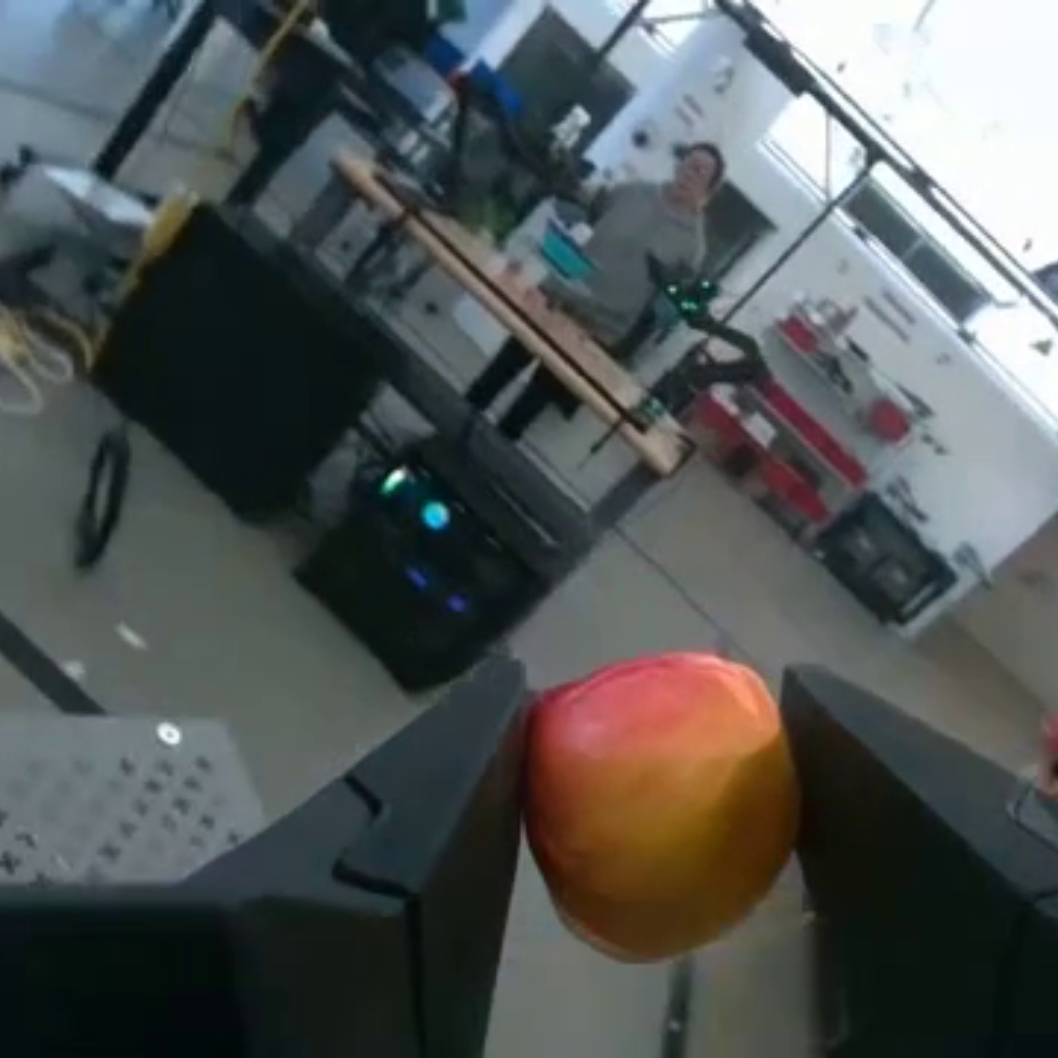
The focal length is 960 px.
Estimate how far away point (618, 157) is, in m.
3.577
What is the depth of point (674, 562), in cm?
467.1
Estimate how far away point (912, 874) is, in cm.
7.4
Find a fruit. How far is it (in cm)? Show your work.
Location: (659, 765)
Opposite edges: (623, 662), (697, 944)
Span in the image = sqrt((697 - 623)^2 + (944 - 662)^2) = 292 px
Real span ≈ 2.8 cm
Depth = focal length * real span / span in the image = 960 * 2.8 / 292 = 9.2 cm
